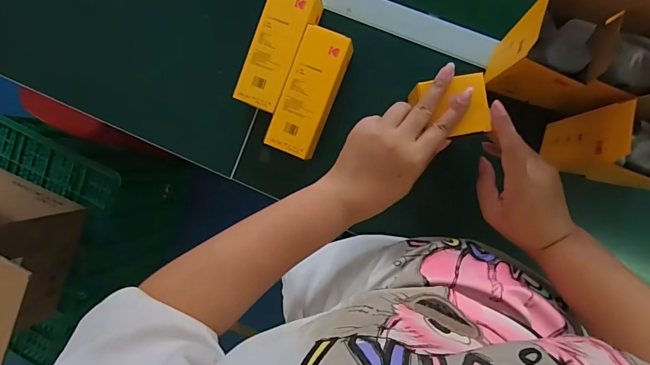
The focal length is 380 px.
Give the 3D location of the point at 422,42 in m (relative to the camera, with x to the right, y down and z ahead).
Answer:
(0.145, -0.207, 0.560)

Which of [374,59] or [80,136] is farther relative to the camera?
[80,136]

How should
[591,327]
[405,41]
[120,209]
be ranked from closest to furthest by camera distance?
[591,327] < [405,41] < [120,209]

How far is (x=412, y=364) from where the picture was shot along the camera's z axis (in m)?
0.18

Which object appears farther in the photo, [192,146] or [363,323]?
[192,146]

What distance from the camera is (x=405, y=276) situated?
373 millimetres

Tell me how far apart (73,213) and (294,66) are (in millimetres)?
841

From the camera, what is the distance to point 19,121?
1125 millimetres

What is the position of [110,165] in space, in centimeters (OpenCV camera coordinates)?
(-64.0, -5.0, 113.0)

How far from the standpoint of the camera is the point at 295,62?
52.1cm

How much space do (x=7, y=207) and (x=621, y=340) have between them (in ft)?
3.69

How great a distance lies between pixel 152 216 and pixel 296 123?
37.08 inches

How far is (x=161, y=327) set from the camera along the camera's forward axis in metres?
0.29

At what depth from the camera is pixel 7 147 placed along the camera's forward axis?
3.631 feet

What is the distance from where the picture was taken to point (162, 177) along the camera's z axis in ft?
4.21

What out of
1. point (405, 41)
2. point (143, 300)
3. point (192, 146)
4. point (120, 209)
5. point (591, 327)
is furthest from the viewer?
point (120, 209)

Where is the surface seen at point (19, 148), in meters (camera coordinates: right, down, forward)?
(-0.880, -0.097, 1.090)

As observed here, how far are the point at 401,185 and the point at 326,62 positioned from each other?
230mm

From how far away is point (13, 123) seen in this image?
1.10m

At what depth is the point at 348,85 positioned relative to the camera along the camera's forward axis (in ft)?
1.96

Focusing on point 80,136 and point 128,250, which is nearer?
point 80,136

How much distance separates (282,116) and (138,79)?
48.8cm

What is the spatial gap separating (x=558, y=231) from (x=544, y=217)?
0.081 ft
